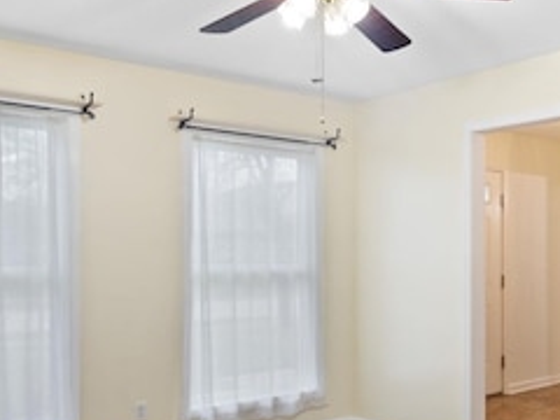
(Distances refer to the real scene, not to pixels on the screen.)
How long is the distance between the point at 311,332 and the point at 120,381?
4.33 ft

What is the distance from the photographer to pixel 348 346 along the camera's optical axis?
5.20 m

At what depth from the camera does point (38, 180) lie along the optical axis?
4236mm

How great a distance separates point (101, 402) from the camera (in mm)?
4375

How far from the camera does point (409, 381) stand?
4.68 m

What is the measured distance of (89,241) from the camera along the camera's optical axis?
442 cm

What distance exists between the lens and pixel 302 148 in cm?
502

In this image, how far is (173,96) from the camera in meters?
4.70

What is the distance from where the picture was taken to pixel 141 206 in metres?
4.56

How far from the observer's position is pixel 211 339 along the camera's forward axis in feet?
15.2

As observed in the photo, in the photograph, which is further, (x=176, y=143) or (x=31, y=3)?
(x=176, y=143)

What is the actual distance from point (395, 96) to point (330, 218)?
1.06m

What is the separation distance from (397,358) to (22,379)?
7.70 ft

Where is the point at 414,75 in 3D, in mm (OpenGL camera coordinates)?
(917, 904, -4420)

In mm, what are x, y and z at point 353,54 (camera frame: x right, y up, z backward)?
(469, 939, -4077)

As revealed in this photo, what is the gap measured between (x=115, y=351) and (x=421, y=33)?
2.68m

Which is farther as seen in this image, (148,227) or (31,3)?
(148,227)

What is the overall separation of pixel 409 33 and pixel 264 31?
0.79 m

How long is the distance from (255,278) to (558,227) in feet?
11.3

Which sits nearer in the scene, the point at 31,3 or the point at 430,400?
the point at 31,3

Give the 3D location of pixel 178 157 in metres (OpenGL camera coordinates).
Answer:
(-0.61, 0.34, -4.67)
